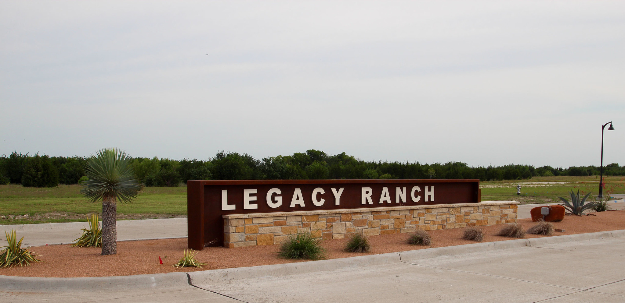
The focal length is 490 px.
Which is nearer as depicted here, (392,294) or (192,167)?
(392,294)

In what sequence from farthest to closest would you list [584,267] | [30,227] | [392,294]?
[30,227] → [584,267] → [392,294]

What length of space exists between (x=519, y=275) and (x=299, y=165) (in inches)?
2777

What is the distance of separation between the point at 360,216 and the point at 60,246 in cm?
675

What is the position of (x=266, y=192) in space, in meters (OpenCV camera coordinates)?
(-1.03, 0.92, 11.00)

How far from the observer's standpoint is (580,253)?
10672mm

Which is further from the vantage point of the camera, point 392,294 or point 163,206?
point 163,206

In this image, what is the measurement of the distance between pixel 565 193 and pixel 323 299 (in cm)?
3409

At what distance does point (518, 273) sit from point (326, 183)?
4935 millimetres

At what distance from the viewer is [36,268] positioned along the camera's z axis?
7.60 meters

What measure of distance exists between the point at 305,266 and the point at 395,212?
206 inches

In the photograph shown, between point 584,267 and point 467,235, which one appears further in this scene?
point 467,235

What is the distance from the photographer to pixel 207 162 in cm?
7100

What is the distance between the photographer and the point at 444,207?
13914 millimetres

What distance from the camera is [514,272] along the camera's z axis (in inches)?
332

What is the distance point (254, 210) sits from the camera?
35.6ft

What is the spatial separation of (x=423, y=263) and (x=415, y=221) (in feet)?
13.5

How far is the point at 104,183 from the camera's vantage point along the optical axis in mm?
8711

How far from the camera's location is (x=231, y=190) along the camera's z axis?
1060cm

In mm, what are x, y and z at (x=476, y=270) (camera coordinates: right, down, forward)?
(2844, 2073, 8594)

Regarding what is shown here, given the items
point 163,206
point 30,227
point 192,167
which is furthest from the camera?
point 192,167

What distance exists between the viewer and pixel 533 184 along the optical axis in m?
55.8

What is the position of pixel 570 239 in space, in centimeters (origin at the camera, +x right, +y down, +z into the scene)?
(660, 226, 1266)
